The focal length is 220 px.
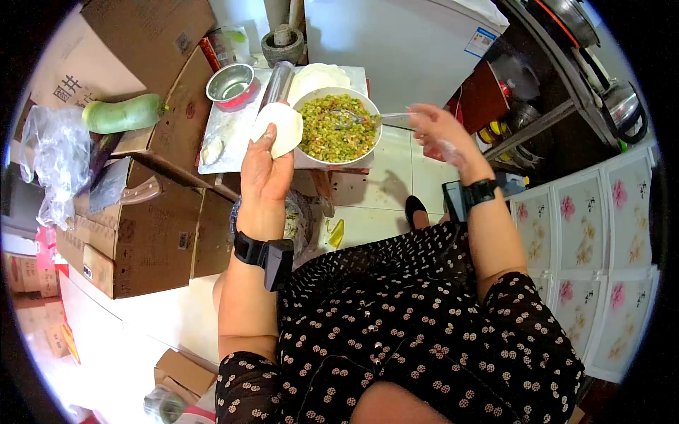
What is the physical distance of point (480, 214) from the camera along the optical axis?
29.9cm

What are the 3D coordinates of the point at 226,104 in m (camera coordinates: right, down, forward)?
(-0.248, -0.257, 0.414)

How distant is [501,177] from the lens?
72.2cm

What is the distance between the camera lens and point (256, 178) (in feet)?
0.88

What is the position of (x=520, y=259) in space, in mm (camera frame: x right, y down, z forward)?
(286, 69, 236)

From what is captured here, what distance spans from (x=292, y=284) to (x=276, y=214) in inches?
9.16

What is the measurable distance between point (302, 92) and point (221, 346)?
1.890ft

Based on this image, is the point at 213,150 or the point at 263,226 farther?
the point at 213,150

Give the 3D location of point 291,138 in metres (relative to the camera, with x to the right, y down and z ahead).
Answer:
(-0.060, -0.109, 0.297)

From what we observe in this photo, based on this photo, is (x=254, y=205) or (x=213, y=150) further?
(x=213, y=150)

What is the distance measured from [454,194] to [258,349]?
0.37 m

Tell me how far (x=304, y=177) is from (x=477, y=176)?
0.46m

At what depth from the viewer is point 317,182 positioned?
2.018 ft

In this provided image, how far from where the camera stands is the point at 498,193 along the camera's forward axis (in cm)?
28.2

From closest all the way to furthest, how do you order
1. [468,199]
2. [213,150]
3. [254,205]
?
[254,205] → [468,199] → [213,150]

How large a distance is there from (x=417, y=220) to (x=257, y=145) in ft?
2.43

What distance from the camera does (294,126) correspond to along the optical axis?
29.6 cm

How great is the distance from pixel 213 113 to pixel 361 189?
631 millimetres

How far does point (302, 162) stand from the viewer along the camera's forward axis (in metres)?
0.45

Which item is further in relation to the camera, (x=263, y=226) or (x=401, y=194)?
(x=401, y=194)

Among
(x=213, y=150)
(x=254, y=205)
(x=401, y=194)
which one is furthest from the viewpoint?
(x=401, y=194)

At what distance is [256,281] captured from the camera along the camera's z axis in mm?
273

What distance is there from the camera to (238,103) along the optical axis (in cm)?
43.2
